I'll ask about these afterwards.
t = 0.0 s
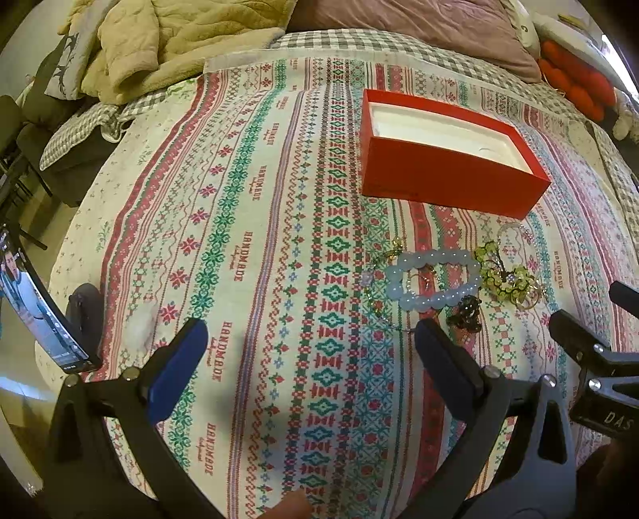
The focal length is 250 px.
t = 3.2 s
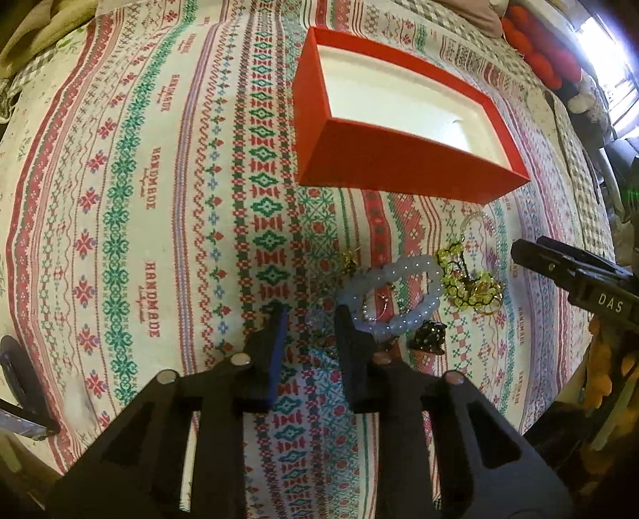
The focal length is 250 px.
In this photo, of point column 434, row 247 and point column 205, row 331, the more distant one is point column 434, row 247.
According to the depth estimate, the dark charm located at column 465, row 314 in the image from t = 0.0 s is one hundred thirty-seven millimetres from the camera.
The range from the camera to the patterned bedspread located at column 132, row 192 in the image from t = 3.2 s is one hundred fourteen millimetres.
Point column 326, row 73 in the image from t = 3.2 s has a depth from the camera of one hundred twenty-one millimetres.
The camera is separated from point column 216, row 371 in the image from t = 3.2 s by seventy millimetres.
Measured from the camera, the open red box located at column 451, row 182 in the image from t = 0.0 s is one hundred sixty-four millimetres away.
